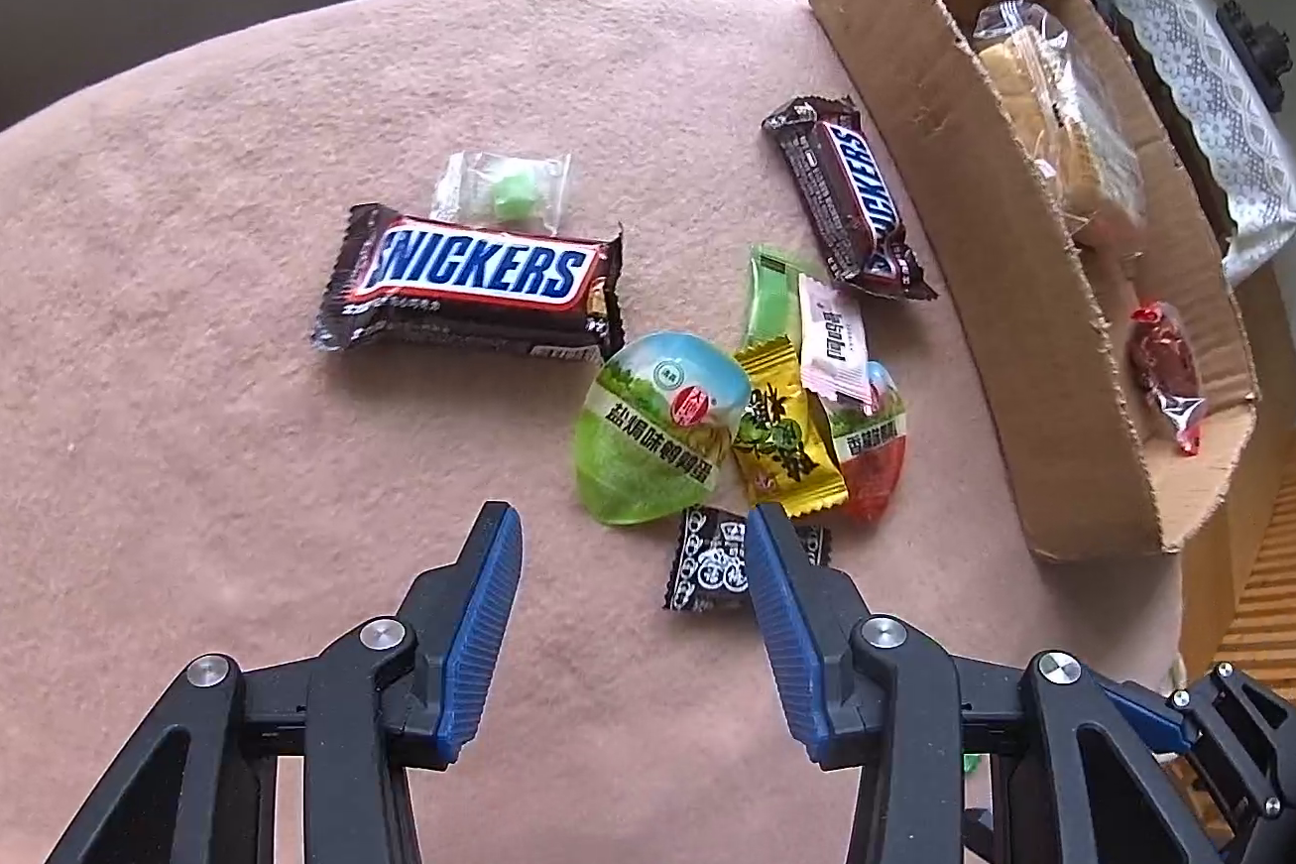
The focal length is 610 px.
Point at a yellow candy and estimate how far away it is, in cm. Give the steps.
Location: (779, 440)
Endpoints: (745, 348), (805, 513)
Size in the image = √((805 - 745)² + (513 - 348)²) = 176 px
Actual size ≈ 4.7 cm
Distance from the camera = focal length · actual size / size in the image = 610 · 4.7 / 176 = 16.3 cm
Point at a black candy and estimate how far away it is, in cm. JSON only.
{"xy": [715, 569], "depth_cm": 14.9}
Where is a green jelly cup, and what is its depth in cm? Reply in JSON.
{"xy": [655, 431], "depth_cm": 14.3}
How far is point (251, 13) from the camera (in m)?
0.51
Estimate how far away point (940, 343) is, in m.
0.20
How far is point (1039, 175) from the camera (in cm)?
14.6
